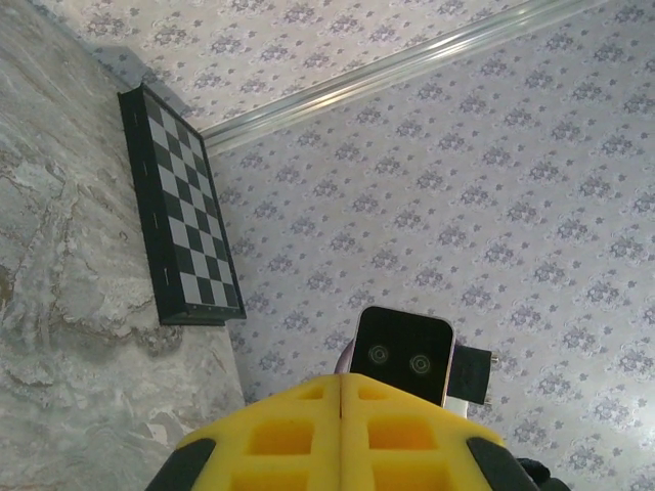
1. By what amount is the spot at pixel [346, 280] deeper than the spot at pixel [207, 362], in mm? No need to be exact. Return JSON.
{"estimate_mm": 172}
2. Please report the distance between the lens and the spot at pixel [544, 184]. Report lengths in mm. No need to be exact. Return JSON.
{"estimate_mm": 724}
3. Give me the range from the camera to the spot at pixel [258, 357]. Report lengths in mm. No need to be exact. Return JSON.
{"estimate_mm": 755}
